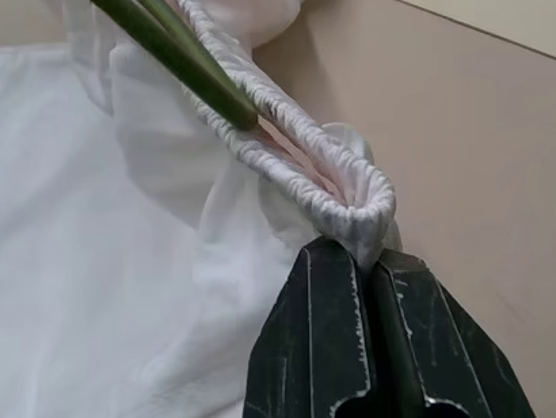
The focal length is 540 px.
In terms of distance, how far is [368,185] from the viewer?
0.277ft

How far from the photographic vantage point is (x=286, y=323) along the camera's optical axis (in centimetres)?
6.7

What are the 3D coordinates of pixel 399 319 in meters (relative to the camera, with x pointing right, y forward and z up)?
(0.015, 0.066, -0.014)

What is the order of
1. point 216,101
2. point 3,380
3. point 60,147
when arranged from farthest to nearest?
point 60,147, point 3,380, point 216,101

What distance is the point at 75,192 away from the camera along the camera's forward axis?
24.0 centimetres

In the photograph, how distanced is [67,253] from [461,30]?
216mm

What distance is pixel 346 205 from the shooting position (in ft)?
0.283

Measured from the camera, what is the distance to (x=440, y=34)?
0.271 meters

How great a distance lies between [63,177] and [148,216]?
5.9 centimetres

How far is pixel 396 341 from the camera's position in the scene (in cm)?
6.4

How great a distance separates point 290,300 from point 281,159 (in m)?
0.031

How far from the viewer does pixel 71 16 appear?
0.211 meters

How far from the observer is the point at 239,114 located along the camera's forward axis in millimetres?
98

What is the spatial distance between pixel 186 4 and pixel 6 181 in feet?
0.632

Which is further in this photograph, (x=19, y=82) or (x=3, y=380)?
(x=19, y=82)

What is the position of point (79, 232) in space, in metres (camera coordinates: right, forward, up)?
(-0.081, 0.226, -0.010)

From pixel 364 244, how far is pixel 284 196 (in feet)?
0.072

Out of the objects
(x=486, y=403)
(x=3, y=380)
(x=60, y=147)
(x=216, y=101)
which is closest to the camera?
(x=486, y=403)

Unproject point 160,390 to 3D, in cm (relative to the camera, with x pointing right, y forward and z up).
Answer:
(-3.4, 15.8, -5.3)

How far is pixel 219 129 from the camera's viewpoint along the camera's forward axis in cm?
10.2

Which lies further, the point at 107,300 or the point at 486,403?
the point at 107,300

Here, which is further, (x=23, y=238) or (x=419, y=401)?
(x=23, y=238)

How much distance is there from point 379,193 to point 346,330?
26 mm
